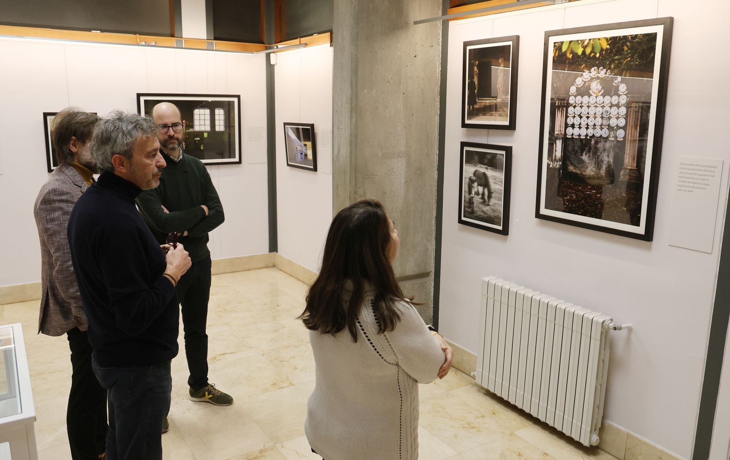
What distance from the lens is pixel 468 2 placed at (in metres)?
4.70

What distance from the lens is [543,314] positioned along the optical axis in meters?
4.09

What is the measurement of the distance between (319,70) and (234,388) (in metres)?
4.01

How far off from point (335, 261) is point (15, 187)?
20.1 ft

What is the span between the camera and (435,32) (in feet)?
16.3

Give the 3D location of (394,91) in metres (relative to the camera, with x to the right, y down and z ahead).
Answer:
(0.25, -1.18, 4.86)

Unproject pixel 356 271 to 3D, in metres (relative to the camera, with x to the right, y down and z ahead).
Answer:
(-0.03, 0.15, 2.04)

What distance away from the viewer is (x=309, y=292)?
2146 mm

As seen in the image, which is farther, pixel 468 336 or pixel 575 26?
pixel 468 336

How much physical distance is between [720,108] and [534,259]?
165 cm

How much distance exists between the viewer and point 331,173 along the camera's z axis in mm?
7078

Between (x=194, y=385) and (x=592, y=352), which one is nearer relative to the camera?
(x=592, y=352)

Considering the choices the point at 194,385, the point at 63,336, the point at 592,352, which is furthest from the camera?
the point at 63,336

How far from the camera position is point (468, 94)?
4695mm

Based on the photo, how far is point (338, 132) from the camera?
4859 mm

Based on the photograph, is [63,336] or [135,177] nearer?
[135,177]

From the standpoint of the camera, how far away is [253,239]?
8.51m

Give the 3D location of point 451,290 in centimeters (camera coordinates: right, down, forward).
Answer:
(78, 55, 520)

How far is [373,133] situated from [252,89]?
387 cm

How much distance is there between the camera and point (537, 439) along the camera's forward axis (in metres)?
4.12

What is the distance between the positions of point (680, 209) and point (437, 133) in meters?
2.27

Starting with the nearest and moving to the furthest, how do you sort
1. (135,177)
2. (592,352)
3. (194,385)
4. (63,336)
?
(135,177)
(592,352)
(194,385)
(63,336)

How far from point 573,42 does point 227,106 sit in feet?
17.3
